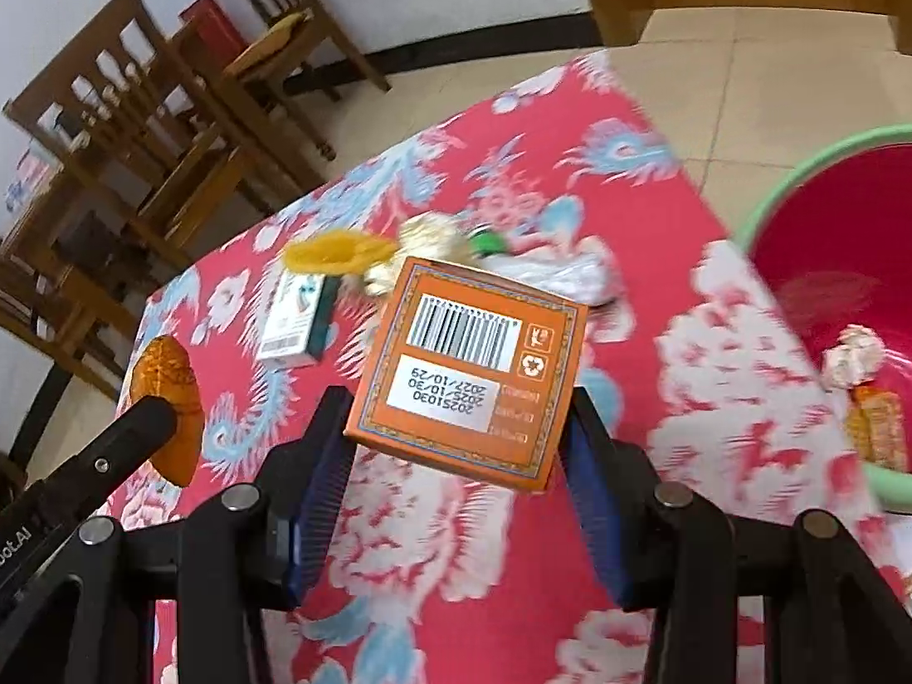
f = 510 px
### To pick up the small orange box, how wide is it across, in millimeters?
about 44 mm

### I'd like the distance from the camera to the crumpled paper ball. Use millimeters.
about 354 mm

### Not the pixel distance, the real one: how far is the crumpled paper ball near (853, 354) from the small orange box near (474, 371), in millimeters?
about 437 mm

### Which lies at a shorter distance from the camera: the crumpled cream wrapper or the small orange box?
the small orange box

